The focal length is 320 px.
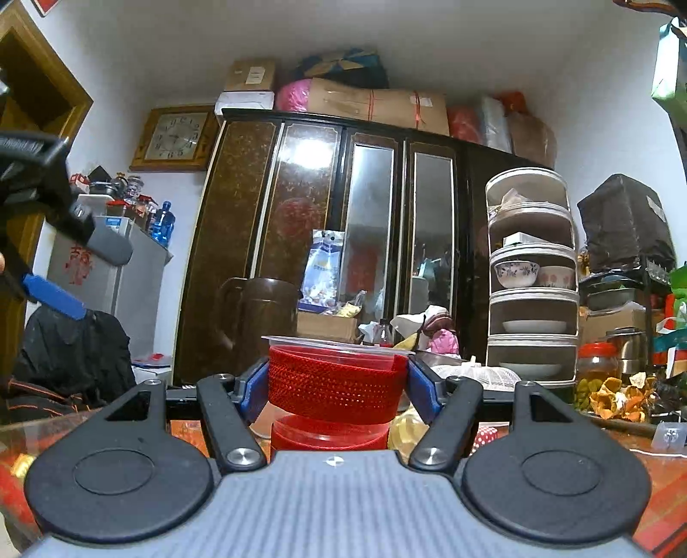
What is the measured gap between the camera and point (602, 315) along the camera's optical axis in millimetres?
788

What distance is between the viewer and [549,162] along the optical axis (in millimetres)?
1561

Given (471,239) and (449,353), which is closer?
(449,353)

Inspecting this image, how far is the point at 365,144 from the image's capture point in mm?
1532

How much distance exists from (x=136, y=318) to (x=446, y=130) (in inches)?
78.59

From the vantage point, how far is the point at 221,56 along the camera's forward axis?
1.656 metres

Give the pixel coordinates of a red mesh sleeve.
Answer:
[335,386]

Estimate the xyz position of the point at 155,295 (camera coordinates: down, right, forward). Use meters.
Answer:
(0.056, -1.123, 1.744)

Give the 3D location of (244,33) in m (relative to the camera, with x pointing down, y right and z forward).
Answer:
(-1.591, -0.586, 1.477)

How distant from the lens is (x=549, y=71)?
1398mm

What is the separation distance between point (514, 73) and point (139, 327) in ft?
9.201

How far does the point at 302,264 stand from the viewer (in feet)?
4.575

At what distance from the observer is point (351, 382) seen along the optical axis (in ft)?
0.359

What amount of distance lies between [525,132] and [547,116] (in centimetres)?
26.8

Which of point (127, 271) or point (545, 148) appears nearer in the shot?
point (127, 271)

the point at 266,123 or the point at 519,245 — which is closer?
the point at 519,245

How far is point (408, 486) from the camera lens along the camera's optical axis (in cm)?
4.7

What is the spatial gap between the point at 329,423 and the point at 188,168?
2316 mm
